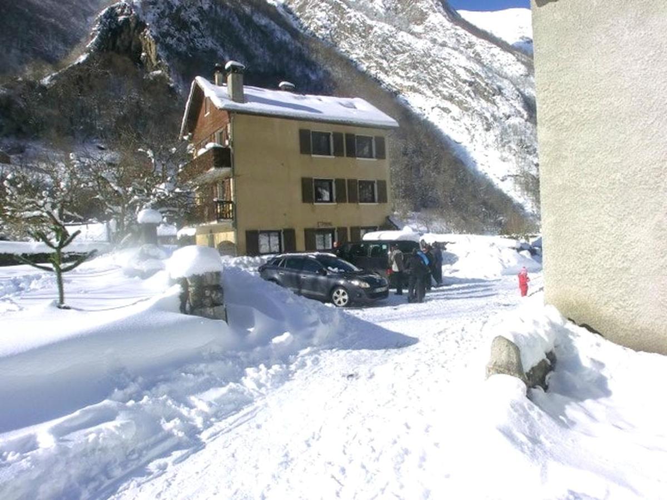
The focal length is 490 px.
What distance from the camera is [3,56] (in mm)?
48875

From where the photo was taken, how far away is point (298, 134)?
2642cm

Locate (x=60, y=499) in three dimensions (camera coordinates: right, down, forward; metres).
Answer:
(-2.01, 1.83, 3.61)

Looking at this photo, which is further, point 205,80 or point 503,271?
point 205,80

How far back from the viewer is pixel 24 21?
53.5 metres

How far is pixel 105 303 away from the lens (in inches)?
297

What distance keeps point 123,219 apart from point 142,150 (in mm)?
3708

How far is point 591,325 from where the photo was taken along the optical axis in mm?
5371

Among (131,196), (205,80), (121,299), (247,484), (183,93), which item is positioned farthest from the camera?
(183,93)

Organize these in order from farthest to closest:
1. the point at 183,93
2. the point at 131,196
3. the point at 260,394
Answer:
the point at 183,93 → the point at 131,196 → the point at 260,394

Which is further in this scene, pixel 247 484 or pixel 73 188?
pixel 73 188

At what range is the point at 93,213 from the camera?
29.9m

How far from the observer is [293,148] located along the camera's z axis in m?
26.3

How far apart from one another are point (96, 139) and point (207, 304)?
135 ft

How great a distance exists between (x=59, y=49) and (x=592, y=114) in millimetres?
63056

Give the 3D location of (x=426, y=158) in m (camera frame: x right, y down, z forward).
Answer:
(12.87, -12.79, 68.44)

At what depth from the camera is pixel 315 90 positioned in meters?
66.8

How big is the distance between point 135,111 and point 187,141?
22732 millimetres

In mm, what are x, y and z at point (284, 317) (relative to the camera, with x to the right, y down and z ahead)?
(-867, 1190, 8672)

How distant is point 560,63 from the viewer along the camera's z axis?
5.50 meters

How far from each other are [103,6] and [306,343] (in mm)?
78501

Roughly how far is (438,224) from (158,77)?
108 ft

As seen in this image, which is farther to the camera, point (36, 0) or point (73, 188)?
point (36, 0)
